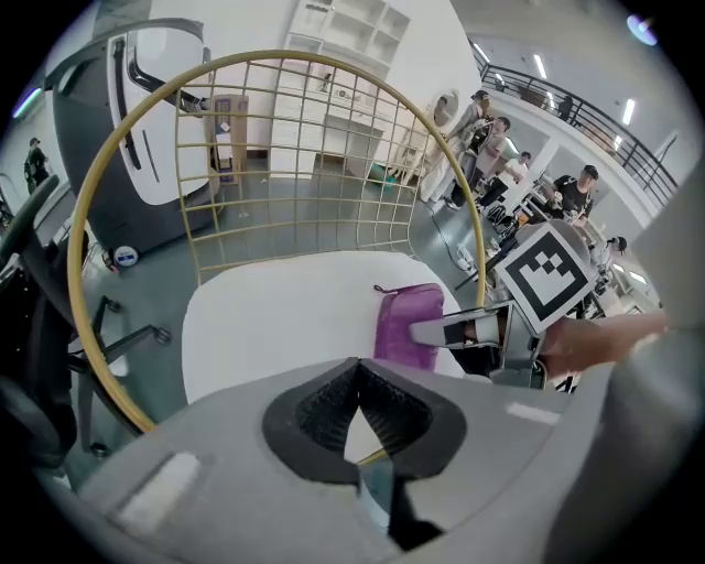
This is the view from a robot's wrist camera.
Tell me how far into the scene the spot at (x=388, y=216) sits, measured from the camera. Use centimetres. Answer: 144.6 centimetres.
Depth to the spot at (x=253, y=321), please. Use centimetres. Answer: 17.6 centimetres.
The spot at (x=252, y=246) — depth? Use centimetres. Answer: 77.7 centimetres.
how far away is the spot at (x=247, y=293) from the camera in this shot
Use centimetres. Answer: 19.1 centimetres.
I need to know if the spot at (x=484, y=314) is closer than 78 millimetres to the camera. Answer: No.
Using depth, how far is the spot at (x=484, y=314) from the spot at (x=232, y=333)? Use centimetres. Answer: 25.4 centimetres.
